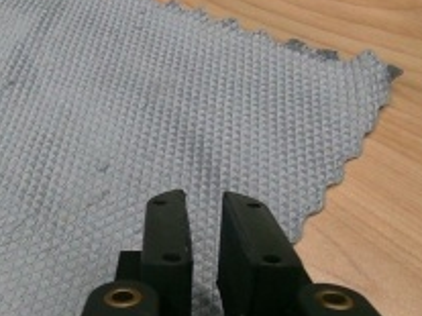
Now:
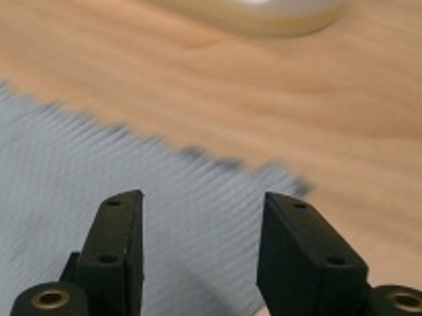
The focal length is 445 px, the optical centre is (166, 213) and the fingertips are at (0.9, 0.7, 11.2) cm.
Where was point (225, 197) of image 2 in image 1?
[325, 80]
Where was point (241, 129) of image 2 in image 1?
[337, 31]
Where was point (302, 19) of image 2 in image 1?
out of view
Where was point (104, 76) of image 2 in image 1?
out of view
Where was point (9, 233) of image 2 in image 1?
[137, 92]
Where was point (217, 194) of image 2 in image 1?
[318, 77]
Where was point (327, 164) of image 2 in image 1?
[412, 61]
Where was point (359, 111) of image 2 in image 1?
out of view
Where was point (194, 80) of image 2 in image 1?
out of view
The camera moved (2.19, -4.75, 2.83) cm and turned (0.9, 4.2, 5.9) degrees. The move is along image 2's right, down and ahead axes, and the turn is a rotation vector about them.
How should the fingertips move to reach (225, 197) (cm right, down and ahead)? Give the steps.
Match in image 1: (325, 80)
Lens distortion: small
Without the rotation = (325, 80) rotated by (-0.9, -4.2, -5.9) degrees = (275, 77)
Shift in y = 77 − 197 = -120 px
Pixels from centre = 77 − 213 = -136 px
Depth = (focal length × move down − pixels from centre × move ahead) ÷ shift = (445 × (-4.75) − (-136) × 2.83) ÷ (-120) = (-2113.75 − (-384.88)) ÷ (-120) = -1728.87 ÷ (-120) = 14.4 cm
Right of the camera = (x − centre x) × depth ÷ focal length = (225 − 166) × 14.4 ÷ 445 = 1.9 cm
Down from the camera = (y − centre y) × depth ÷ focal length = (197 − 213) × 14.4 ÷ 445 = -0.5 cm
From the fingertips = (right, down, depth) − fingertips = (1.9, -0.5, 14.4) − (0.9, 0.7, 11.2) = (1.0, -1.2, 3.2) cm
Is that point where the fingertips would close? no
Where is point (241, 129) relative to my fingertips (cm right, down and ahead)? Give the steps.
Match in image 1: (337, 31)
Lens distortion: small
Without the rotation = (337, 31) rotated by (-0.9, -4.2, -5.9) degrees = (281, 29)
Shift in y = 29 − 129 = -100 px
Pixels from centre = 29 − 213 = -184 px
Depth = (focal length × move down − pixels from centre × move ahead) ÷ shift = (445 × (-4.75) − (-184) × 2.83) ÷ (-100) = (-2113.75 − (-520.72)) ÷ (-100) = -1593.03 ÷ (-100) = 15.9 cm
Right of the camera = (x − centre x) × depth ÷ focal length = (241 − 166) × 15.9 ÷ 445 = 2.7 cm
Down from the camera = (y − centre y) × depth ÷ focal length = (129 − 213) × 15.9 ÷ 445 = -3.0 cm
From the fingertips = (right, down, depth) − fingertips = (2.7, -3.0, 15.9) − (0.9, 0.7, 11.2) = (1.8, -3.7, 4.7) cm
Is that point where the fingertips would close? no
